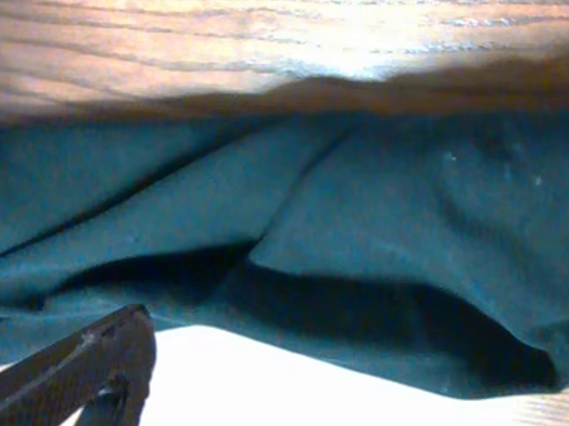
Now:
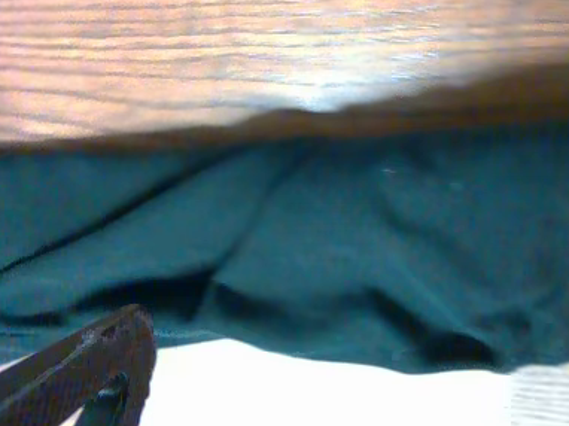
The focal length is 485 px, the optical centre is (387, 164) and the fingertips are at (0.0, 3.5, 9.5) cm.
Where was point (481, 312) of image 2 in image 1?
[542, 323]
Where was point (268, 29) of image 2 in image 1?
out of view
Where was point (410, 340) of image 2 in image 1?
[454, 350]
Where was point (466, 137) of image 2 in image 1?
[553, 123]
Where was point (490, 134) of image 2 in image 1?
out of view
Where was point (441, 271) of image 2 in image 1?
[503, 278]
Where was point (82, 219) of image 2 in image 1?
[88, 199]
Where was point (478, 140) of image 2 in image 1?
[568, 127]
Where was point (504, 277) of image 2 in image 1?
out of view
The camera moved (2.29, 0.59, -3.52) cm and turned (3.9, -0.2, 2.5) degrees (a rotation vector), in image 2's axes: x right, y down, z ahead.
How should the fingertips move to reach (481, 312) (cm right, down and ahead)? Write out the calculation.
Same point in image 1: (542, 323)
Lens distortion: small
Corrected for the turn = (542, 323) rotated by (-3.9, 0.2, -2.5) degrees = (555, 353)
Disparity in x = 555 − 481 = 74 px
Pixels from centre = 555 − 387 = 168 px
Depth = (focal length × move right − pixels from centre × move ahead) ÷ disparity = (485 × 2.29 − 168 × (-3.52)) ÷ 74 = (1110.65 − (-591.36)) ÷ 74 = 1702.01 ÷ 74 = 23.0 cm
Right of the camera = (x − centre x) × depth ÷ focal length = (481 − 387) × 23.0 ÷ 485 = 4.5 cm
Down from the camera = (y − centre y) × depth ÷ focal length = (312 − 164) × 23.0 ÷ 485 = 7.0 cm
From the fingertips = (right, down, depth) − fingertips = (4.5, 7.0, 23.0) − (0.0, 3.5, 9.5) = (4.5, 3.5, 13.5) cm
Between the fingers? no
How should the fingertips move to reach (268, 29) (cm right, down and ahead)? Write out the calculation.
Same point in image 1: out of view, so can't triangulate
Depth ≈ 23.8 cm
Right of the camera = (x − centre x) × depth ÷ focal length = (268 − 387) × 23.8 ÷ 485 = -5.8 cm
Down from the camera = (y − centre y) × depth ÷ focal length = (29 − 164) × 23.8 ÷ 485 = -6.6 cm
From the fingertips = (right, down, depth) − fingertips = (-5.8, -6.6, 23.8) − (0.0, 3.5, 9.5) = (-5.8, -10.1, 14.3) cm
Between the fingers? no
